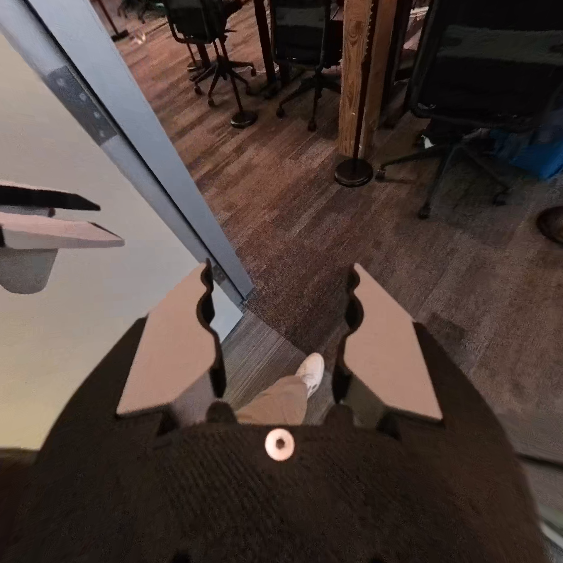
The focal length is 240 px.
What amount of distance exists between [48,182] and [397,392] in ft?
1.97

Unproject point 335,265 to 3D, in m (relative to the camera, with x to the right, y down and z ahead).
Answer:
(0.290, -0.087, 1.267)

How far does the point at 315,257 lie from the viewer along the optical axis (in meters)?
1.31

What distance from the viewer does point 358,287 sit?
10.7 cm

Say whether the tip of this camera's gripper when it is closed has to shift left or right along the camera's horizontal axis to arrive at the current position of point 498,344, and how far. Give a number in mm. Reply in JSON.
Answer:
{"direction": "right", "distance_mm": 882}

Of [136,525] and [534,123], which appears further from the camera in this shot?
[534,123]

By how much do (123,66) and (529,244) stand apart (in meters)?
1.66

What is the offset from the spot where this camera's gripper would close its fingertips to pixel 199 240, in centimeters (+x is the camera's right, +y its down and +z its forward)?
(-28.6, -12.8, 67.4)

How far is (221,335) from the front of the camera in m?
1.12

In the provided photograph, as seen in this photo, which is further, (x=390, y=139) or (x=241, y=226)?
(x=390, y=139)

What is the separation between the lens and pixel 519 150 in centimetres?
122.4

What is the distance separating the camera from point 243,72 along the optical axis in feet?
8.69

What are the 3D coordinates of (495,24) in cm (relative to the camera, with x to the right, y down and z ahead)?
(71.3, -85.5, 78.6)

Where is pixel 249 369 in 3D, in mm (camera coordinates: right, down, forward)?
(-144, 405, 1082)

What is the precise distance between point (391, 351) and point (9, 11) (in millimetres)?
631

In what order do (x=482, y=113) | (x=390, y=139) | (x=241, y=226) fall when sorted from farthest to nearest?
(x=390, y=139) > (x=241, y=226) > (x=482, y=113)

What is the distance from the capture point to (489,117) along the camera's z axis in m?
0.96

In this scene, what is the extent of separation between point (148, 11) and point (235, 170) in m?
5.94

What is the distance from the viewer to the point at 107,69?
441 millimetres

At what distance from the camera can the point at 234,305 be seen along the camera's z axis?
1102 millimetres

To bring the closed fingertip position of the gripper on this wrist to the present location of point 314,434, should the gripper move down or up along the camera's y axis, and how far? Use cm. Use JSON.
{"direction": "down", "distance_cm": 4.8}

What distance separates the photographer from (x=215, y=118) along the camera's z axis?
225.3 cm

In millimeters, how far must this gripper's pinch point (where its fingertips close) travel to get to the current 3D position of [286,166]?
1780

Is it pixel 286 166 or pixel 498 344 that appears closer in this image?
pixel 498 344

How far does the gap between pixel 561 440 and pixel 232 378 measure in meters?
0.99

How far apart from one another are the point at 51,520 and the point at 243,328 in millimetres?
1163

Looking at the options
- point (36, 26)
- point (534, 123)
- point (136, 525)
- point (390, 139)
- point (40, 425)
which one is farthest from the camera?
point (390, 139)
